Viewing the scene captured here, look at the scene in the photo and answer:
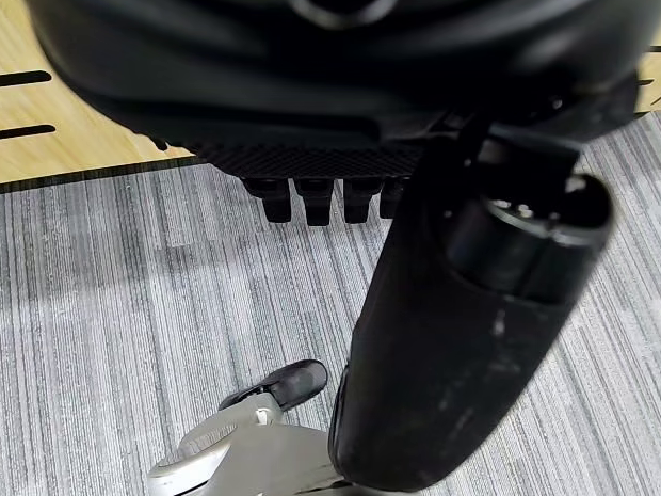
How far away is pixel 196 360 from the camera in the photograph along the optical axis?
0.592m

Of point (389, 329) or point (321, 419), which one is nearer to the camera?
point (389, 329)

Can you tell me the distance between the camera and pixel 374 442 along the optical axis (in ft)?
0.247

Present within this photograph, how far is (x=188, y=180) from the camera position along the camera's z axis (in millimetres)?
682

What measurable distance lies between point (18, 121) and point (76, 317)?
330 mm

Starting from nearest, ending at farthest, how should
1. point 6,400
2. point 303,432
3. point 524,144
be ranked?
point 524,144 < point 303,432 < point 6,400

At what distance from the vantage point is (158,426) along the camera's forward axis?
1.847 ft

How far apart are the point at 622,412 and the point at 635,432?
1.94 inches

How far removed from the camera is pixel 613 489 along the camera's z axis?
0.600 meters

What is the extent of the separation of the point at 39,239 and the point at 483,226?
2.639 ft

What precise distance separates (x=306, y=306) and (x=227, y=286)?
0.157m

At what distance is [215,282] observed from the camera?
2.070 feet

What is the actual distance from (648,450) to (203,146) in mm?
995

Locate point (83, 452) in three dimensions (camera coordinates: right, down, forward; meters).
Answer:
(-0.415, 0.345, 0.545)

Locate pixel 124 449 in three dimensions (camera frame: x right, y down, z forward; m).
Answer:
(-0.351, 0.344, 0.551)

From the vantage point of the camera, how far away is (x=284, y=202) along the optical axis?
143mm

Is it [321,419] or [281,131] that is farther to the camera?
[321,419]

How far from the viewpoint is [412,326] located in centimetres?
5.9

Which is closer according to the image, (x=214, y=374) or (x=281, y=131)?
(x=281, y=131)

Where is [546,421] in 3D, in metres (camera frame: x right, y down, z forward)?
(0.434, 0.349, 0.624)

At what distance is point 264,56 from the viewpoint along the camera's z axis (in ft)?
0.146

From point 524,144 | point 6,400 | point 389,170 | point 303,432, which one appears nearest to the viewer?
point 524,144

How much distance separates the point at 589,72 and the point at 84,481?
78.0cm
